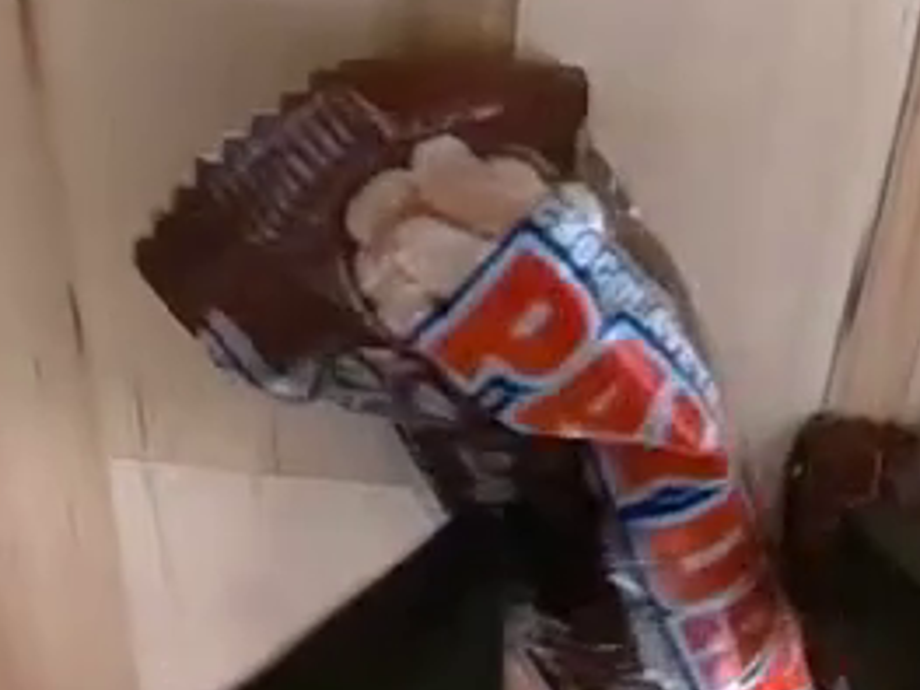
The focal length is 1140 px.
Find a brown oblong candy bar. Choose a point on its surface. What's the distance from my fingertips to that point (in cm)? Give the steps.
Where the fingertips would meet: pixel (691, 549), depth ≈ 10.9 cm
Brown oblong candy bar: pixel (407, 264), depth ≈ 8.7 cm
Ahead = object depth − fingertip depth = 8.7 − 10.9 = -2.2 cm
Right of the fingertips ≈ -2.4 cm
Down from the fingertips ≈ -2.5 cm
Distance = √(ahead² + right² + down²) = √((-2.2)² + (-2.4)² + (-2.5)²) = 4.1 cm
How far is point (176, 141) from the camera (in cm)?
11.1
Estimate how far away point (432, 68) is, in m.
0.103
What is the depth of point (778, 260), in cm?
11.3
